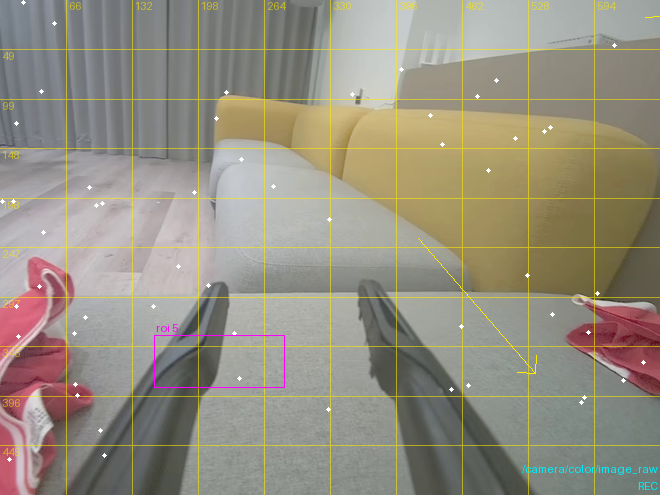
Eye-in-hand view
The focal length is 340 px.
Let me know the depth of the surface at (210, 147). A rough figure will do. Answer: Estimated at 3525 millimeters.
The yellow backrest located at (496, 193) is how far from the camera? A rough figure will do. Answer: 837 millimeters.
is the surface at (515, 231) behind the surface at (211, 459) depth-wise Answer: Yes
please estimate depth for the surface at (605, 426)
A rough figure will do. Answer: About 320 millimeters from the camera.
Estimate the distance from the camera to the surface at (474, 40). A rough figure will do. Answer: Around 1752 millimeters.
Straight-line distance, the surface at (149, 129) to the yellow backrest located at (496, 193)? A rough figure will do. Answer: Estimated: 3488 millimeters.
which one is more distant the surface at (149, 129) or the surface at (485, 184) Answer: Farther: the surface at (149, 129)
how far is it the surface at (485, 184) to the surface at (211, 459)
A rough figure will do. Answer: Straight line: 849 millimeters.
